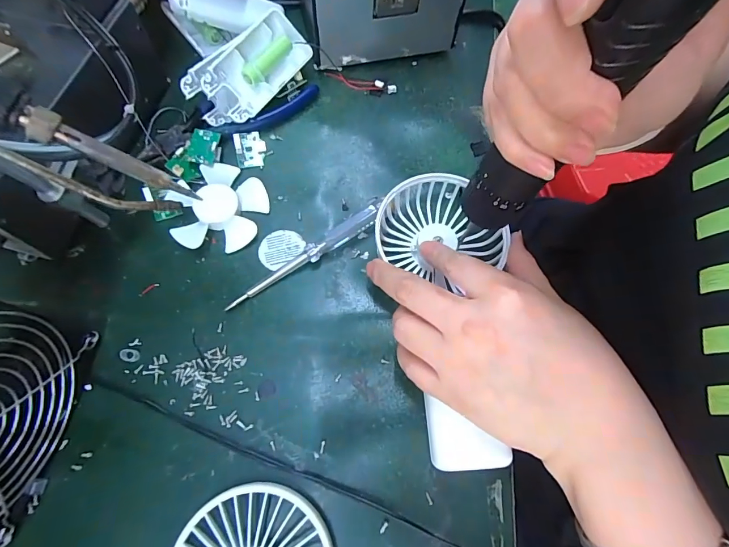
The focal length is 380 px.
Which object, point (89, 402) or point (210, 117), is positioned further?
point (210, 117)

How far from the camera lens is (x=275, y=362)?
0.837ft

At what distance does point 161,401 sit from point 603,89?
28.1 centimetres

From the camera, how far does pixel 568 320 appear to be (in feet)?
0.63

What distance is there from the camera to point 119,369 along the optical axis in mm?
250

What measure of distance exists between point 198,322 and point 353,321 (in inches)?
4.14

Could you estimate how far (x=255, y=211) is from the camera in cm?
29.2

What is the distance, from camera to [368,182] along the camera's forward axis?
0.31 meters

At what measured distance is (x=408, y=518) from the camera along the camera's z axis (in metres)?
0.22

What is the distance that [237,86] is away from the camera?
30.6 centimetres

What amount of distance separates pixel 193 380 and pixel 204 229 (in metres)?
0.11

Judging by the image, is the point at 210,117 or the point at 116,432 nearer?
the point at 116,432

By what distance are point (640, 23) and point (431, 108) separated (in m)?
0.22

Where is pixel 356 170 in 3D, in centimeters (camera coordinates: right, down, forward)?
(-0.6, -8.4, 31.3)

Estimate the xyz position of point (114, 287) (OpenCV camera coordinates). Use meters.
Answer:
(-0.174, 0.010, 0.268)

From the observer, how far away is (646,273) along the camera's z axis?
196mm

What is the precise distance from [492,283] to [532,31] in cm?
11.1

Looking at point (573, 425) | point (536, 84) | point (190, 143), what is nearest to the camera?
point (536, 84)

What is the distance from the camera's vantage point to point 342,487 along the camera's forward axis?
0.750ft

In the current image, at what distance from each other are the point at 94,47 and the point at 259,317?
207 mm

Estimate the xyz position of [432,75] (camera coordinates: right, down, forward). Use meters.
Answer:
(0.062, -0.181, 0.353)

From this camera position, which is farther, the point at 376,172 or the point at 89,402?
the point at 376,172

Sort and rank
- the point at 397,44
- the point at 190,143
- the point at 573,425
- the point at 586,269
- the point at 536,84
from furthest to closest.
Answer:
the point at 397,44
the point at 190,143
the point at 586,269
the point at 573,425
the point at 536,84
